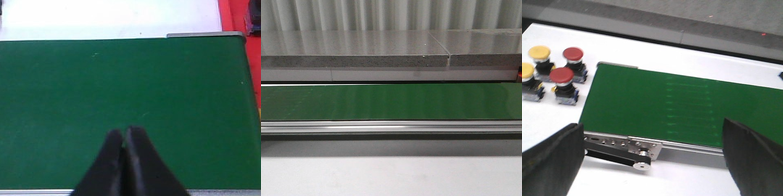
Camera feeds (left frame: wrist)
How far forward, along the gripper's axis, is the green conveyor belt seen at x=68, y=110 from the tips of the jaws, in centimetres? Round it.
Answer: approx. 19 centimetres
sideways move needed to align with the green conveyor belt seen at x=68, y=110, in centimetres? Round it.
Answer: left by 5 centimetres
